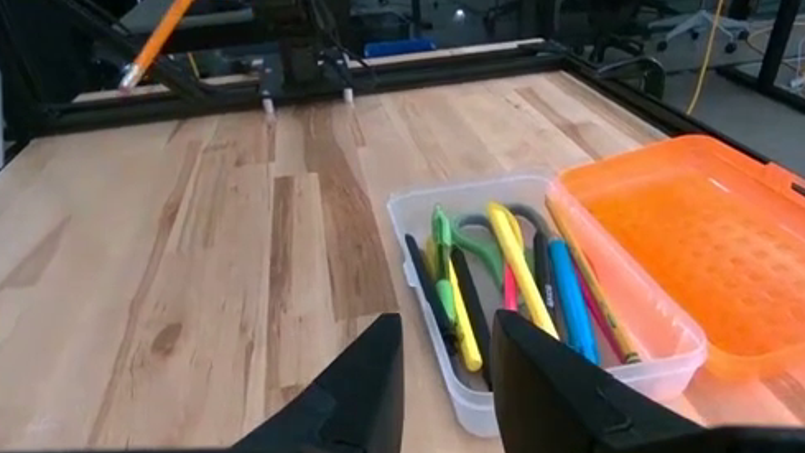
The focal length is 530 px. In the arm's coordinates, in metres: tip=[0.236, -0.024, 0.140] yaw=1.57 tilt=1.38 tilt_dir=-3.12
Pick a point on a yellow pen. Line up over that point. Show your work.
Yellow pen: pixel (499, 218)
Where the gripper would land: below the image
Gap right in the image: about 0.053 m
Gap up in the image: about 0.248 m
Image right, in the arm's axes = (cos(yaw), sin(yaw)) = (cos(1.57), sin(1.57)) = (0.001, 1.000)
Image up, in the arm's axes = (-sin(yaw), cos(yaw)) = (-1.000, 0.001)
Move = gap right * image right + gap up * image up = 0.053 * (0.001, 1.000) + 0.248 * (-1.000, 0.001) = (-0.248, 0.053) m
Goal = tip + move = (0.236, -0.024) + (-0.248, 0.053) = (-0.012, 0.029) m
Length of the move = sqrt((-0.248)^2 + 0.053^2) = 0.254 m
Lined up to begin with (within 0.02 m)? 0.254 >= 0.02, so no
